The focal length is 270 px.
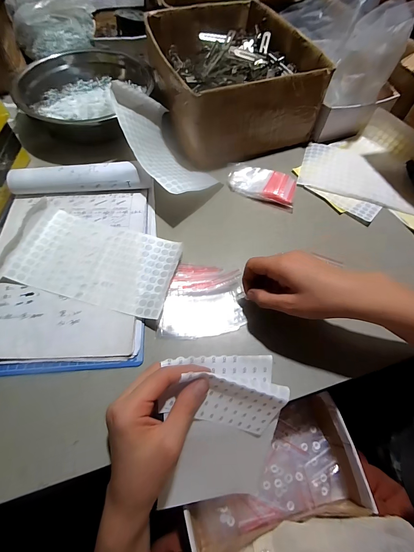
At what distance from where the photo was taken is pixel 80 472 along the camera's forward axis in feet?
0.866

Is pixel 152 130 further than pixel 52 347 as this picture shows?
Yes

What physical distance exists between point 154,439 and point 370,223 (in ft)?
1.438

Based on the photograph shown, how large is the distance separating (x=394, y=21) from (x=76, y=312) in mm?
643

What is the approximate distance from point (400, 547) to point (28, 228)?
0.574 meters

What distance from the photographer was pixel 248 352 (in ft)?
1.106

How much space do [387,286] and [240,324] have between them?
0.542 feet

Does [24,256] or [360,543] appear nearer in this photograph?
[360,543]

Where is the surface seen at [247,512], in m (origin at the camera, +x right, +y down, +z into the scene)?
(0.054, 0.314, 0.354)

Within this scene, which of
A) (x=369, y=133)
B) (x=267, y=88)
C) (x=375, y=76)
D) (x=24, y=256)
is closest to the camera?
(x=24, y=256)

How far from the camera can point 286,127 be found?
488mm

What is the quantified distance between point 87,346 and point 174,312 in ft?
0.371

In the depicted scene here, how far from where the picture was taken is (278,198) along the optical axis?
441 millimetres

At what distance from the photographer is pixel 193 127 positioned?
432mm

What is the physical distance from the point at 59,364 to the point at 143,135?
0.376 meters

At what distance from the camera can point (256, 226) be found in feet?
1.421

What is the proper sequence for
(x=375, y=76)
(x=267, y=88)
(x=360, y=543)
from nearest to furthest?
(x=360, y=543) < (x=267, y=88) < (x=375, y=76)

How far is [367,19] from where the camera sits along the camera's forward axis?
44.7 cm

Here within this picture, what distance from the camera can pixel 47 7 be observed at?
56.4 centimetres

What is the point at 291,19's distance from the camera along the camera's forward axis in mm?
535

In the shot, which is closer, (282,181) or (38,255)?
(38,255)

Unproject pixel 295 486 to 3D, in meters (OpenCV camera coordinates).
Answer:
(0.122, 0.290, 0.368)

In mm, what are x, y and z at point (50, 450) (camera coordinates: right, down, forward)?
(-161, 180, 275)
